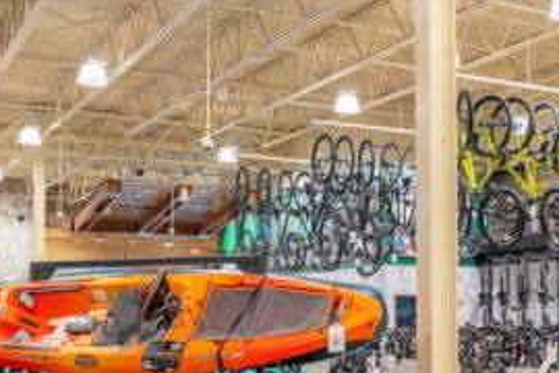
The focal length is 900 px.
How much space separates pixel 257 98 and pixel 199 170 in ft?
16.5

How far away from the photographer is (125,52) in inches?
555

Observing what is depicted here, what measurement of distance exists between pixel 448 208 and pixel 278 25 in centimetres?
841

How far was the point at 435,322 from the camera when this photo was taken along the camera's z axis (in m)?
4.92

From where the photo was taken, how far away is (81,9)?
13.2m

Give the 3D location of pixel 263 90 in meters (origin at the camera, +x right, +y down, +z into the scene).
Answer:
(-0.28, -1.84, 17.78)

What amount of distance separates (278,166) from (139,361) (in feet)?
54.7

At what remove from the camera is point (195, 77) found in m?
16.1

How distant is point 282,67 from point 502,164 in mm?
8443

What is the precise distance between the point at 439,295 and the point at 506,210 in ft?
12.0

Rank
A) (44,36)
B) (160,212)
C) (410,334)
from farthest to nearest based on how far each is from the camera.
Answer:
(160,212)
(44,36)
(410,334)

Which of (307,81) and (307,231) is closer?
(307,231)

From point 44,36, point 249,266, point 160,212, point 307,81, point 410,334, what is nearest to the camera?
point 249,266

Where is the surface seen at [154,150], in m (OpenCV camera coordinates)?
(-2.63, -0.74, 19.60)

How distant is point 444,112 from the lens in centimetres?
518

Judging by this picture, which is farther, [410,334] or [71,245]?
[71,245]

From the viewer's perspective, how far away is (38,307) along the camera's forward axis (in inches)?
242

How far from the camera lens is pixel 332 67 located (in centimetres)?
1563

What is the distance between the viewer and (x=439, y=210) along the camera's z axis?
16.5 ft

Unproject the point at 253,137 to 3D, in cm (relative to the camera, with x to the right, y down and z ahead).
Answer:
(-55, -105, 2022)

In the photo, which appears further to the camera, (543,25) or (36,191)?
(36,191)

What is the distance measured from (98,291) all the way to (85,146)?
13964mm

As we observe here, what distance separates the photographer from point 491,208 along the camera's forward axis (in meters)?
8.50
